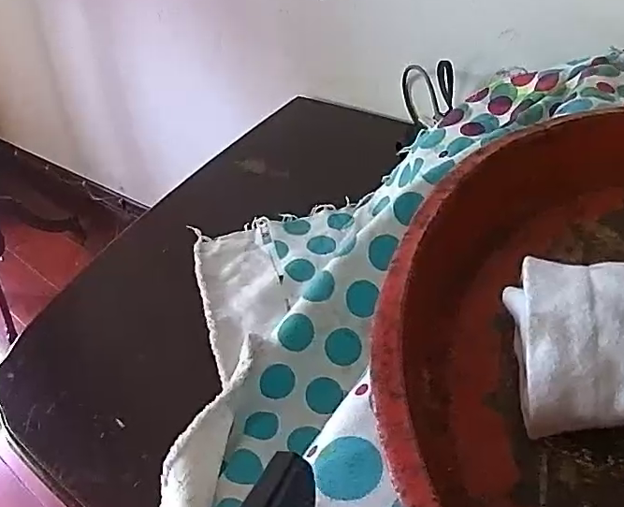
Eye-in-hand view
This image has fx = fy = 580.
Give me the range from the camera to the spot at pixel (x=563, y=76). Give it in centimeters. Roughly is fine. That's 39 cm.
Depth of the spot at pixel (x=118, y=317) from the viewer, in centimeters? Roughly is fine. The depth is 47 cm.
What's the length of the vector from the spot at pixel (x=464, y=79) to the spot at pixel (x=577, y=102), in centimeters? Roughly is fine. The distance is about 23 cm.
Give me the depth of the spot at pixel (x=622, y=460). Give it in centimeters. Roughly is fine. Roughly 17 cm.
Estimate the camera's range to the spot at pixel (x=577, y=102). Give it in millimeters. About 336 mm from the camera.
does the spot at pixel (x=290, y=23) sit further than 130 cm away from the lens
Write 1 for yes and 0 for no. 0
